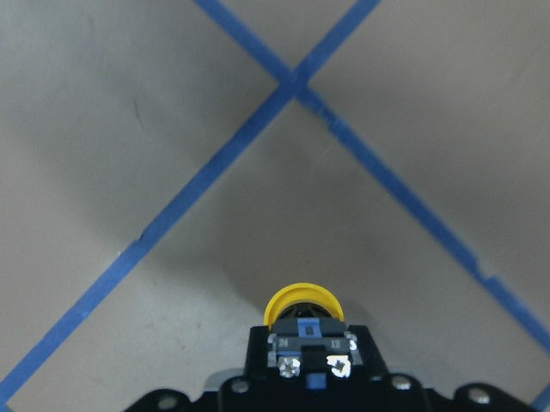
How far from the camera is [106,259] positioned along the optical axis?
222 mm

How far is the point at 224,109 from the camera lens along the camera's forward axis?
0.723 feet

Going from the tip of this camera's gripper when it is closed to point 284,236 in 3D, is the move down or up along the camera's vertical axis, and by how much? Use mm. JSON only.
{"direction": "up", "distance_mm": 41}

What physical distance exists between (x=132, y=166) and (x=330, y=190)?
0.363 ft

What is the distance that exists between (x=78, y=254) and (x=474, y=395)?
7.94 inches

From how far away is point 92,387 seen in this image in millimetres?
226

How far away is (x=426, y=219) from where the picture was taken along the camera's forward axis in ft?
0.755

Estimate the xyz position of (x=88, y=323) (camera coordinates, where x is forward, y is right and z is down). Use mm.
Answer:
(224, -106, 65)

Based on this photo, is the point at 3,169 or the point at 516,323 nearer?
the point at 3,169

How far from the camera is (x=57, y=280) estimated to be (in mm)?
221

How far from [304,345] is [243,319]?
0.307 feet

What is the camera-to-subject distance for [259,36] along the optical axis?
0.219m

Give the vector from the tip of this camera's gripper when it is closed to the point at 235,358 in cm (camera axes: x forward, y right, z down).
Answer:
(6.9, -3.7, 2.9)

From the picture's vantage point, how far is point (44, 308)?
0.222 m

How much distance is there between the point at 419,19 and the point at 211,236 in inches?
6.64

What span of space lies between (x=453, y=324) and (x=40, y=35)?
0.927 feet

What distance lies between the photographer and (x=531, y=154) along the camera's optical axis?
0.758 ft

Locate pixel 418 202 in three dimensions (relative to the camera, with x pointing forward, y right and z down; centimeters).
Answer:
(22.9, 8.1, -0.3)

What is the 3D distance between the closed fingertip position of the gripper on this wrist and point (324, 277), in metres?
0.072

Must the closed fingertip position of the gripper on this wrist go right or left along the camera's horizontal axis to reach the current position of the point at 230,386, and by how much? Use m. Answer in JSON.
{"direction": "left", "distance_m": 0.026}

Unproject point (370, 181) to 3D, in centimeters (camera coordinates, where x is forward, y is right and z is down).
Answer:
(22.7, 5.3, -1.5)

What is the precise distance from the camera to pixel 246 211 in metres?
0.224

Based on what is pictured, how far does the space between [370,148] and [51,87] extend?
0.179 metres
